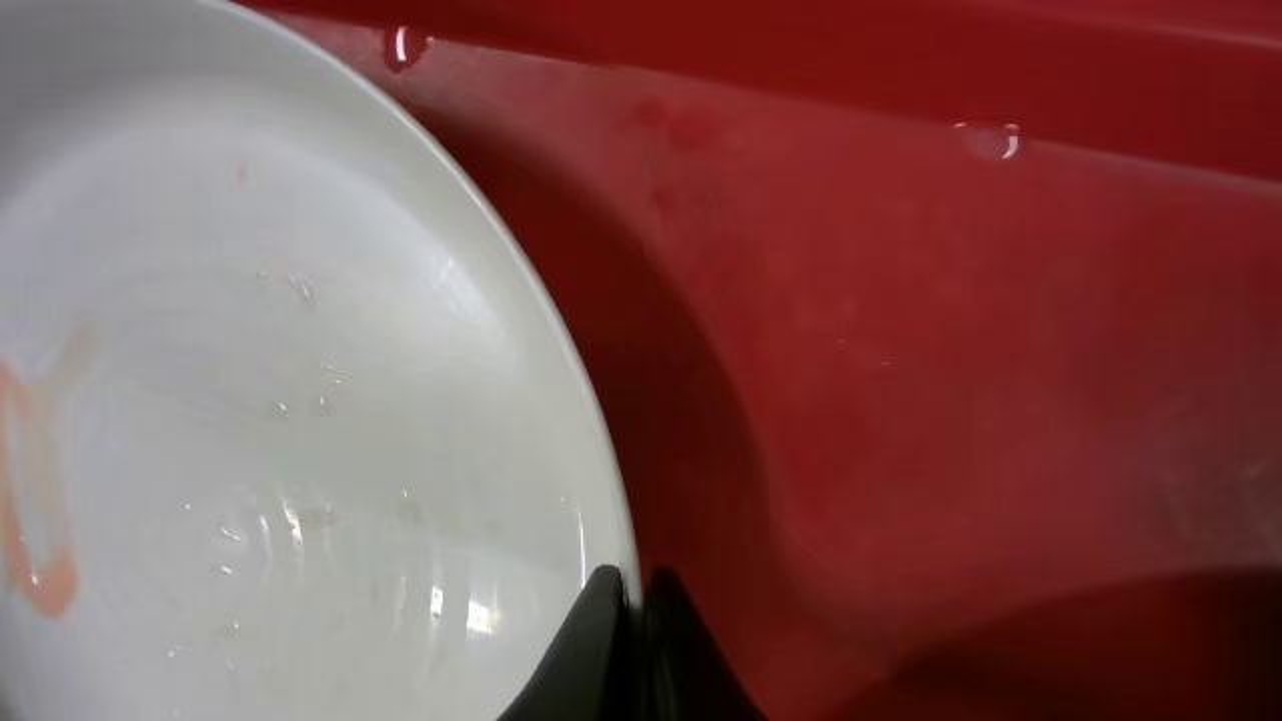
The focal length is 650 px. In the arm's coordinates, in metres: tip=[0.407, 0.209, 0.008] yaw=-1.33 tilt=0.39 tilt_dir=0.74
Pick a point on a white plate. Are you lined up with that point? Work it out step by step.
White plate: pixel (301, 403)
Going straight down, the gripper lands at: (650, 560)
Error right in the picture ≈ -0.063 m
Error up in the picture ≈ 0.024 m
Picture right, in the arm's axes = (cos(yaw), sin(yaw)) = (cos(-1.33), sin(-1.33)) = (0.238, -0.971)
Picture up, in the arm's axes = (-sin(yaw), cos(yaw)) = (0.971, 0.238)
Move = error right * picture right + error up * picture up = -0.063 * (0.238, -0.971) + 0.024 * (0.971, 0.238) = (0.008, 0.067) m
Target = tip + move = (0.407, 0.209) + (0.008, 0.067) = (0.415, 0.276) m
Distance to move = sqrt(0.008^2 + 0.067^2) = 0.067 m
Lined up (within 0.02 m)? 0.067 >= 0.02, so no
